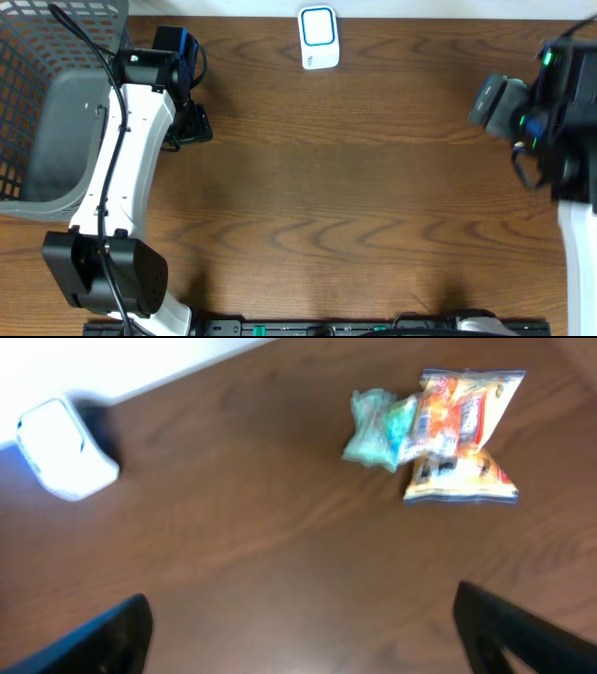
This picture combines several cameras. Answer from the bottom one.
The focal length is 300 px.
Is it a move to the right to line the TCP up with the crumpled green packet seen at column 377, row 427?
yes
Does the TCP fall short of the crumpled green packet seen at column 377, row 427 after 20 cm along its heading?
yes
